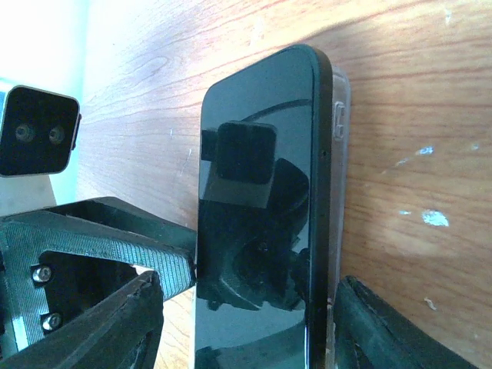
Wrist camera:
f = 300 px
| jaw alignment to the black phone near (262,304) | Right 0.00 meters / down 0.01 meters |
